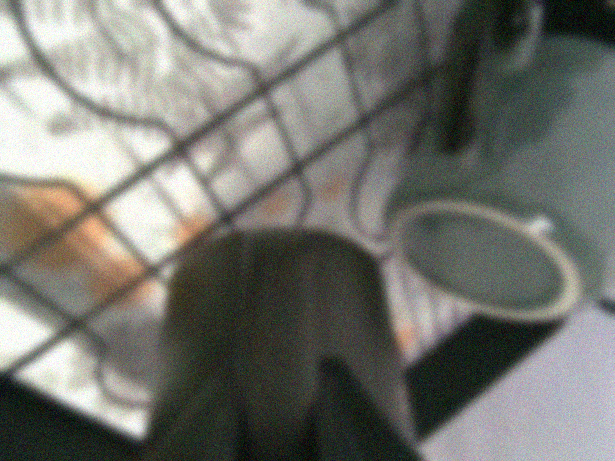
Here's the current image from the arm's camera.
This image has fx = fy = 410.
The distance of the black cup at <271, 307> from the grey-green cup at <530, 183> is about 100 mm.
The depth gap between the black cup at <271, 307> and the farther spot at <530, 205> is 50 mm.
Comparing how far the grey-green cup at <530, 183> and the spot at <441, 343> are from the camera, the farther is the spot at <441, 343>.
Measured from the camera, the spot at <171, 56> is 144 mm away.
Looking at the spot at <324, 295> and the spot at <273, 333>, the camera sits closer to the spot at <273, 333>.
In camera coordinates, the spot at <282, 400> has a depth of 77 mm.
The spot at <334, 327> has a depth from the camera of 109 mm.
